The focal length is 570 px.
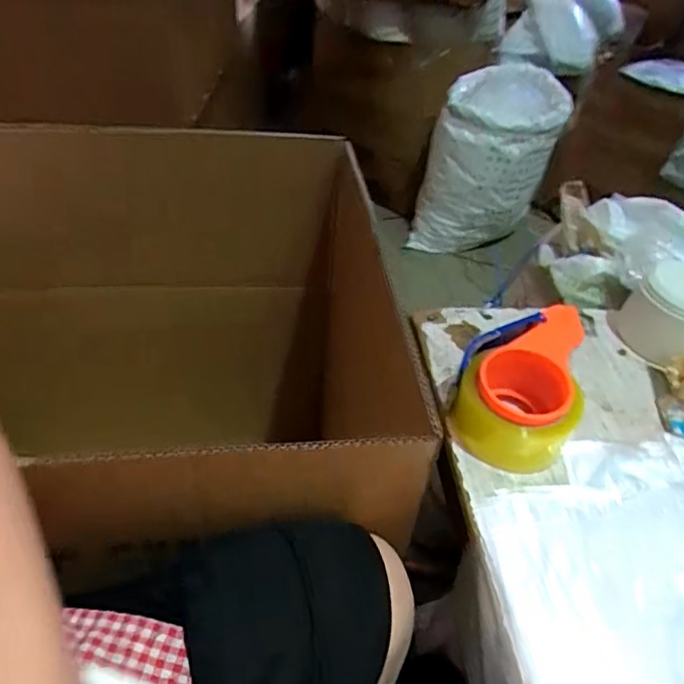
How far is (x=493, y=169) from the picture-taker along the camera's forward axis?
5.378 feet

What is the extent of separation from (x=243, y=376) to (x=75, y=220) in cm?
44.4

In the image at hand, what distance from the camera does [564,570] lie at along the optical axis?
1.384ft

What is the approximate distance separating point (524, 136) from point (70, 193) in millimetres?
1232

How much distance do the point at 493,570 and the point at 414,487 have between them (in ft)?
0.273

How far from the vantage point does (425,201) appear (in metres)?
1.806

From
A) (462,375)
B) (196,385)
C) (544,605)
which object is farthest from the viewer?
(196,385)

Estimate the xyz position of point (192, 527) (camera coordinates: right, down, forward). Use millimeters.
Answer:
(-122, 151, 463)

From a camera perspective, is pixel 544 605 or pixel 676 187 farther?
pixel 676 187

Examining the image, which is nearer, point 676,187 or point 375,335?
point 375,335

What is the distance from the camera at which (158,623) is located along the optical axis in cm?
38.0

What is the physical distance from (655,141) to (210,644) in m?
1.756

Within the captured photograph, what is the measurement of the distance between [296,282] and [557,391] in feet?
1.978

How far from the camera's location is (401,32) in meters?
1.602

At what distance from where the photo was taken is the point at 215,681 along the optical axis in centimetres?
36.9

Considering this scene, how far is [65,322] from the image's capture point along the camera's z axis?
3.618 ft

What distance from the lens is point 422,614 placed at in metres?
1.036

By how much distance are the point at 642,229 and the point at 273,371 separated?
0.744 m

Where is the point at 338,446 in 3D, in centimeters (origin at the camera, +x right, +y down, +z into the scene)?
(-0.2, 7.5, 40.7)

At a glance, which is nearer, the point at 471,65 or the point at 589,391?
the point at 589,391

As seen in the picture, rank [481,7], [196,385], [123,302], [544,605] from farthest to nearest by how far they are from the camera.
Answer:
[481,7] > [196,385] > [123,302] > [544,605]

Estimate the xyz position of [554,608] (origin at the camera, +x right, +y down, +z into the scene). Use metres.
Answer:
(0.151, 0.191, 0.405)

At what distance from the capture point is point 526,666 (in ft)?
1.247
